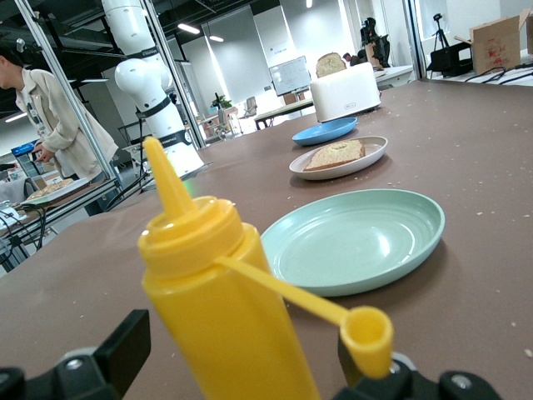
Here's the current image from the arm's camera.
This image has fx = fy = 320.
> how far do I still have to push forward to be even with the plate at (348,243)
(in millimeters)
approx. 191mm
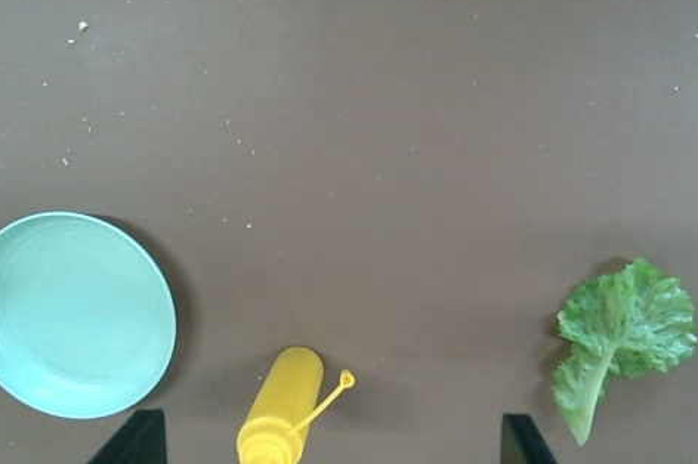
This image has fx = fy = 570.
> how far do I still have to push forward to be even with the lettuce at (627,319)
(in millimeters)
approx. 337mm
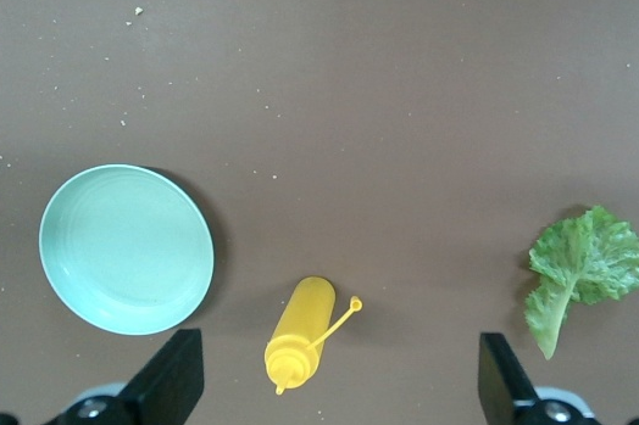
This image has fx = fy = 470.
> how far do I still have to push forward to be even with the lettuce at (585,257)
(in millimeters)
approx. 336mm
